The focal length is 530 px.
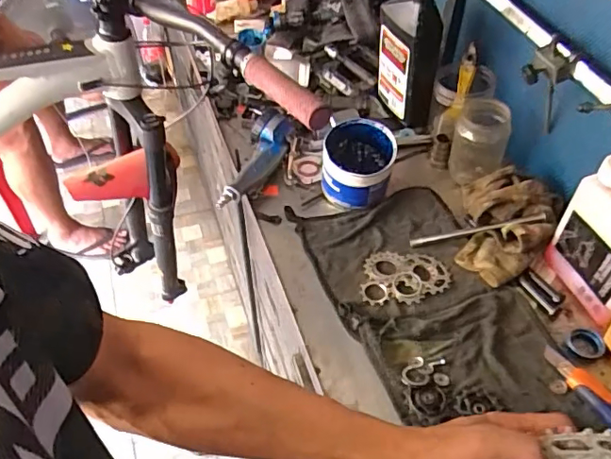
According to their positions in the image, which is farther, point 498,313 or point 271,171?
point 271,171

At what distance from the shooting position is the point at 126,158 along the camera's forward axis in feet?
3.092

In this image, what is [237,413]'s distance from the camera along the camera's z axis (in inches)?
15.68

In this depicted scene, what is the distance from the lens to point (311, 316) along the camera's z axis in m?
0.661

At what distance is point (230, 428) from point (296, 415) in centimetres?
5.1

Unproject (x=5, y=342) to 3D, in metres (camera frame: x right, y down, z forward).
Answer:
(-0.147, 0.055, 0.256)

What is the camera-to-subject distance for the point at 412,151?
0.867m

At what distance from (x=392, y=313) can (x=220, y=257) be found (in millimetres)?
1243

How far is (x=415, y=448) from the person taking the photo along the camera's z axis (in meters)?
0.392

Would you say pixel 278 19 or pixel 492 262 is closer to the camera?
pixel 492 262

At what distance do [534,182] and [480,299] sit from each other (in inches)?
6.88

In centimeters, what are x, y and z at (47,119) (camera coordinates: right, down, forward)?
(-91.8, -39.1, 187.6)

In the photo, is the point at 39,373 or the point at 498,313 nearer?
the point at 39,373

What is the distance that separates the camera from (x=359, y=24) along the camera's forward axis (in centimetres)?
98.0

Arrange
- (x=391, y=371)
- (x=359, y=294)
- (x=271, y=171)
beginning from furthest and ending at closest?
(x=271, y=171) → (x=359, y=294) → (x=391, y=371)

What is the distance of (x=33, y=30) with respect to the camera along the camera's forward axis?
5.010ft

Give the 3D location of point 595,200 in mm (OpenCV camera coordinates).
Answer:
(324, -32, 603)

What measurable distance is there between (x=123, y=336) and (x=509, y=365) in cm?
44.6

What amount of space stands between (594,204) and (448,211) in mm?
209

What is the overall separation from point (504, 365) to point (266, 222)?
364 mm

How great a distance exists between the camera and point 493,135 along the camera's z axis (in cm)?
73.1

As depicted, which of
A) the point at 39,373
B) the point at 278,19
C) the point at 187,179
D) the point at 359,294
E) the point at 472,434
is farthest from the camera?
the point at 187,179

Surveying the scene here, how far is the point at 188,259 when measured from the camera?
1.753 metres
